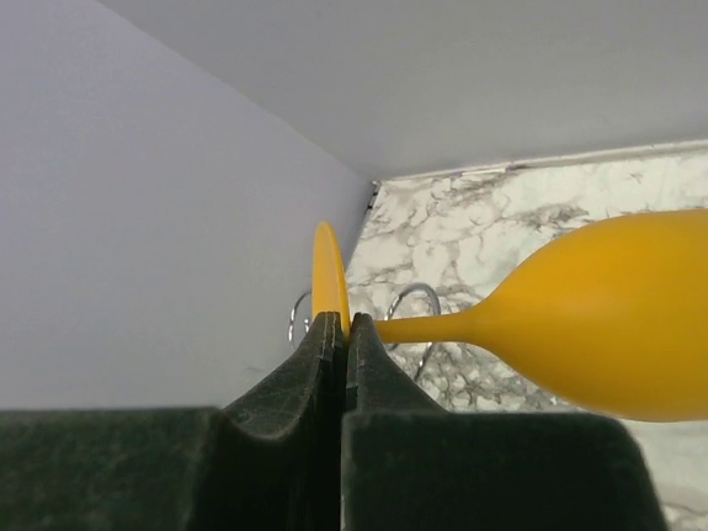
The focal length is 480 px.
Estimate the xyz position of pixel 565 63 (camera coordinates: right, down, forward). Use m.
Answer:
(0.223, -0.212, 0.495)

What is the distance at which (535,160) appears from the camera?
68.4cm

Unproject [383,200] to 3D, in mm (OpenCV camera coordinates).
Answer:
(57, -125, 923)

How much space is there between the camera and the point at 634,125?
0.546m

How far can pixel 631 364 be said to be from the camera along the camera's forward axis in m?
0.147

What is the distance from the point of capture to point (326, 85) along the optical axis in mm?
710

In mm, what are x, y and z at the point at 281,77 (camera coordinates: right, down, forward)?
(-111, -287, 734)

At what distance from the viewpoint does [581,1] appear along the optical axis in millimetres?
417

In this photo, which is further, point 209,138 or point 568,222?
point 209,138

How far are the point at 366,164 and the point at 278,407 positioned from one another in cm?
88.8

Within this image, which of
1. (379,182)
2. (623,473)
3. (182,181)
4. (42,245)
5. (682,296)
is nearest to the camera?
(623,473)

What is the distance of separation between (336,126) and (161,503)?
83.7 cm

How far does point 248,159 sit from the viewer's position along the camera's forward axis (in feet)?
2.768

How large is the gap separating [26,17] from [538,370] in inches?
30.95

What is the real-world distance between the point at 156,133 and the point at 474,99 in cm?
48.2

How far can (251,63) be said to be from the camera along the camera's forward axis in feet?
2.377

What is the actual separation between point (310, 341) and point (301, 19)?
57.1 centimetres

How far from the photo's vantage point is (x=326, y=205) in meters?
0.946

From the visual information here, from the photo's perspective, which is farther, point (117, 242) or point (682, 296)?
point (117, 242)

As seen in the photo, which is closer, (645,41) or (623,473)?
(623,473)

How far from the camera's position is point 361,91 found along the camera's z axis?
2.282 ft

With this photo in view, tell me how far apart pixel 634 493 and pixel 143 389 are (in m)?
0.830

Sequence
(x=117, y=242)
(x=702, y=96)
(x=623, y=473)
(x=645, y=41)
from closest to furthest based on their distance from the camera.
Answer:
(x=623, y=473) → (x=645, y=41) → (x=702, y=96) → (x=117, y=242)
